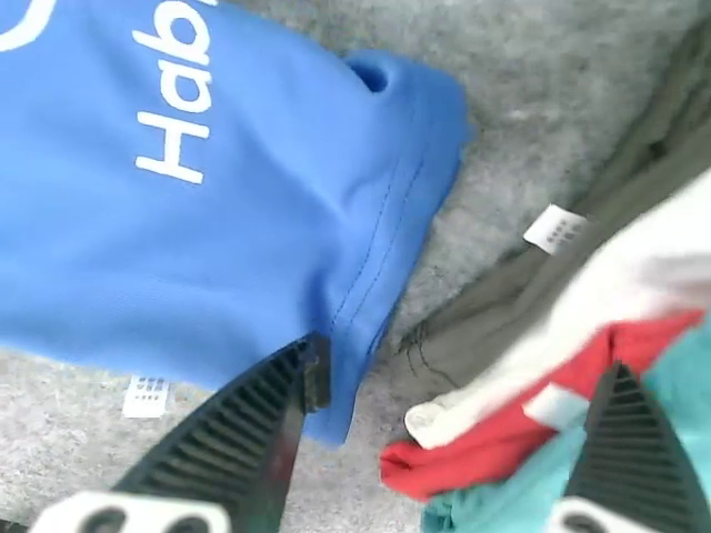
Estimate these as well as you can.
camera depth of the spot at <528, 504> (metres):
0.141
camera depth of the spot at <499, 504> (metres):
0.154
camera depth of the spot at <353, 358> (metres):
0.183
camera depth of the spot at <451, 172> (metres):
0.144
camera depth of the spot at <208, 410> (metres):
0.097
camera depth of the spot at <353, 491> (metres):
0.250
